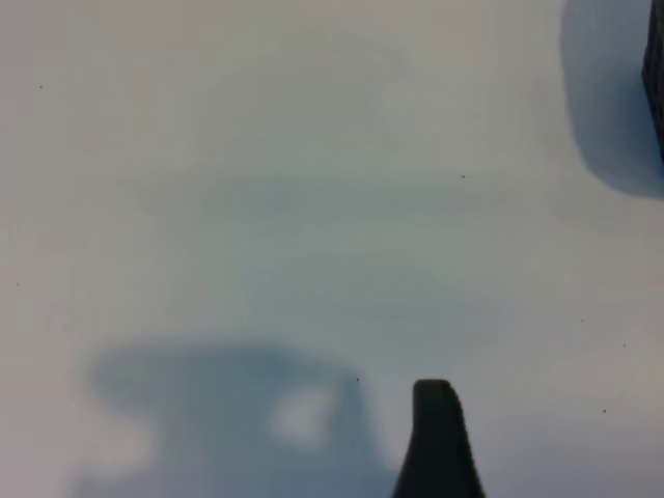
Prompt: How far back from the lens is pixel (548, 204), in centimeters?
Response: 34.8 centimeters or so.

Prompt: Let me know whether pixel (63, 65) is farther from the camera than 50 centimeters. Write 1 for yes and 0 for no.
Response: 0

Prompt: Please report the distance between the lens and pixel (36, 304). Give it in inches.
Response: Approximately 12.9 inches.

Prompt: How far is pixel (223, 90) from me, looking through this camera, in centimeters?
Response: Maybe 39.2 centimeters.

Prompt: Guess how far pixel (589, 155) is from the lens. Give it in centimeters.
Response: It's 36.6 centimeters away.

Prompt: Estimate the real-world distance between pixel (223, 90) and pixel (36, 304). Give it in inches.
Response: Estimated: 7.4 inches.

